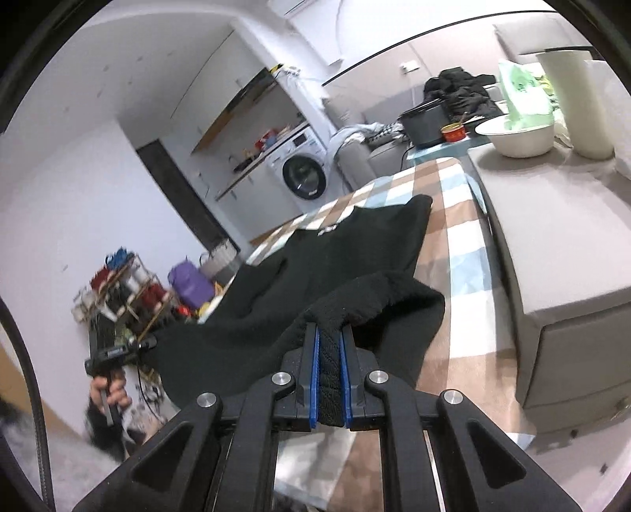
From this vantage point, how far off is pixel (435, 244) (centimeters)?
It's roughly 26.6 centimeters from the lens.
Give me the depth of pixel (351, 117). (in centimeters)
Maybe 193.6 centimeters.
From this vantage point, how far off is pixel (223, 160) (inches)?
Around 122.6 inches.
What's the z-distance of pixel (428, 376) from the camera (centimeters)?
The camera is 15.0 centimeters from pixel (428, 376).
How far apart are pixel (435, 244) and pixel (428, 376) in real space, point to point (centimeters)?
Just about 16.8 centimeters.
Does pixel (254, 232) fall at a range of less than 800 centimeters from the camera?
Yes
